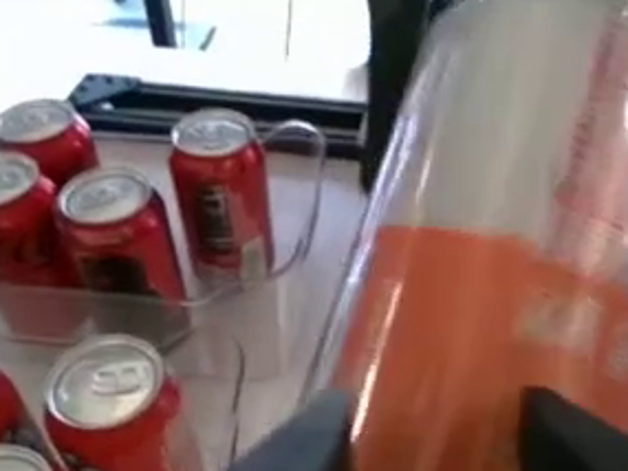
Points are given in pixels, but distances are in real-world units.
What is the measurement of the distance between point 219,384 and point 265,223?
0.117 meters

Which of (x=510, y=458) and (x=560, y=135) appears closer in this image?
(x=510, y=458)

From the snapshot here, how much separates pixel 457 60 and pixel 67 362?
0.269 meters

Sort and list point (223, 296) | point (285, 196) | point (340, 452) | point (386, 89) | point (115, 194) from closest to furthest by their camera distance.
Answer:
point (340, 452)
point (386, 89)
point (115, 194)
point (223, 296)
point (285, 196)

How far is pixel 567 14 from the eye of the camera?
13.4 centimetres

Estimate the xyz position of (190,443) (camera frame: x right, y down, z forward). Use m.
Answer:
(-0.063, 0.106, 0.359)

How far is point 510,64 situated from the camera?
0.428ft

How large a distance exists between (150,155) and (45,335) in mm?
242

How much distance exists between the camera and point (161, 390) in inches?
13.01

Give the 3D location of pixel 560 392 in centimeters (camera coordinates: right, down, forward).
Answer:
(3.8, 2.4, 10.7)

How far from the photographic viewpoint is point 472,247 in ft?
0.382

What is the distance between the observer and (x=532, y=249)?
0.114 meters

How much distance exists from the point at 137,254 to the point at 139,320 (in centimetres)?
5.0

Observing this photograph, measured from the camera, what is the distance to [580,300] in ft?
0.365

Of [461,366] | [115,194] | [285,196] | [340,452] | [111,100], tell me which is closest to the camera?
[340,452]

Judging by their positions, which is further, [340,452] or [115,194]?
[115,194]

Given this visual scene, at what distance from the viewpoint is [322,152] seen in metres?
0.669

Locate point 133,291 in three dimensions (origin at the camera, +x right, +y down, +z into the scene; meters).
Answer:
(-0.112, 0.036, 0.450)

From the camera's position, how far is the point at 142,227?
0.432 metres

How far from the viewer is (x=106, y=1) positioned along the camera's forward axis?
3.038 metres

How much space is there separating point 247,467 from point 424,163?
0.071 m

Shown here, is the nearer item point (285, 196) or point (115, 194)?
point (115, 194)

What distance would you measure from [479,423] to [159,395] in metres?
0.248
